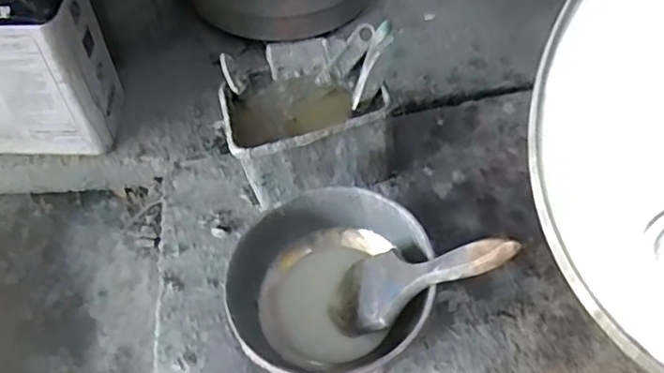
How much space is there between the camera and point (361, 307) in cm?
52.6

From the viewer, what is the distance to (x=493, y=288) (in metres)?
0.561

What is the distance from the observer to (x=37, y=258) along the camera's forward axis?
28.25 inches

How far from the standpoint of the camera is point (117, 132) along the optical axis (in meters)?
0.728

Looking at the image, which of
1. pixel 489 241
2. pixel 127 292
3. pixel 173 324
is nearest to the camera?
pixel 489 241

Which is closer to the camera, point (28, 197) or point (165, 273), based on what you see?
point (165, 273)

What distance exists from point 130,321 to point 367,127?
0.326 metres

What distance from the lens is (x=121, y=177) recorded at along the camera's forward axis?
0.722 meters

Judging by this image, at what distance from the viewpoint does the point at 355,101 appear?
0.578 meters

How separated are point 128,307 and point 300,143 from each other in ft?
0.912

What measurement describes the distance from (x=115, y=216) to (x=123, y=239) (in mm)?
36

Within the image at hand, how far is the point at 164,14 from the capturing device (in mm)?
778

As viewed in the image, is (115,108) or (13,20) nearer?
(13,20)

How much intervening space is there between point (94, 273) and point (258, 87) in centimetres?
28.8

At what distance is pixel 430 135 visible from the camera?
674 mm

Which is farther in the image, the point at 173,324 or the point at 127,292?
the point at 127,292

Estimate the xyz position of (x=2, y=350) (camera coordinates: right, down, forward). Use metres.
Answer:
(-0.341, 0.169, 0.649)

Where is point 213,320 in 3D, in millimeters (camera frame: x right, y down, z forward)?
(-110, 124, 583)

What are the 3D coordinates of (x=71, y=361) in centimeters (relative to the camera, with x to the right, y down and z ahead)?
(-26.6, 17.9, 64.0)

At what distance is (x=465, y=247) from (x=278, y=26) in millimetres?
414

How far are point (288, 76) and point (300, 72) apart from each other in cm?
1.2

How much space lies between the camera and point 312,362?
1.731 feet

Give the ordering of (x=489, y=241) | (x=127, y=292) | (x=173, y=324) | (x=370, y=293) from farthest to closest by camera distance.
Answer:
(x=127, y=292) → (x=173, y=324) → (x=370, y=293) → (x=489, y=241)
